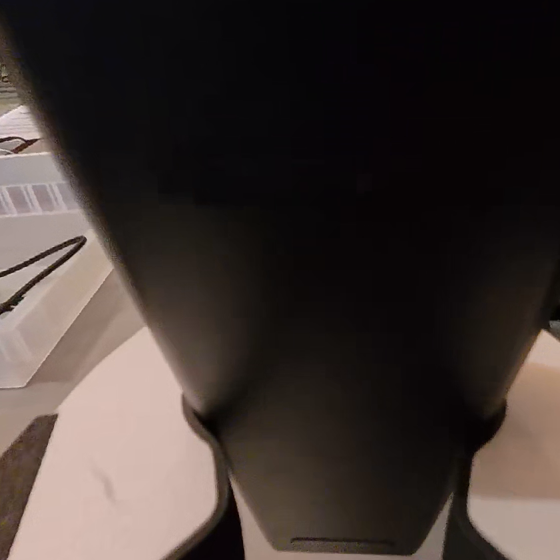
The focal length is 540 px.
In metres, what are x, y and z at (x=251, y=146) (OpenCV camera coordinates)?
(-0.002, -0.010, 0.046)

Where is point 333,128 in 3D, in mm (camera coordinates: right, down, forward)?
(5, -12, 44)

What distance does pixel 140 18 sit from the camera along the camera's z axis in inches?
1.59

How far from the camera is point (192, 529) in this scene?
0.224ft

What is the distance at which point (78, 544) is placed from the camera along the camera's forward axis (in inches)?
2.69

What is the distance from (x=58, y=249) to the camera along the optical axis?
0.50 metres

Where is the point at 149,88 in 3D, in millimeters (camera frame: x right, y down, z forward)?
(-9, -14, 44)

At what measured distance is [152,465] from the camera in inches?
3.13

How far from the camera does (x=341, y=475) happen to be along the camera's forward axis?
0.09 metres

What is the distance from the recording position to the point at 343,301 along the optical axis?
59 millimetres

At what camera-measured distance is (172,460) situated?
0.08m

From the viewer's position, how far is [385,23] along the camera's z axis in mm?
38
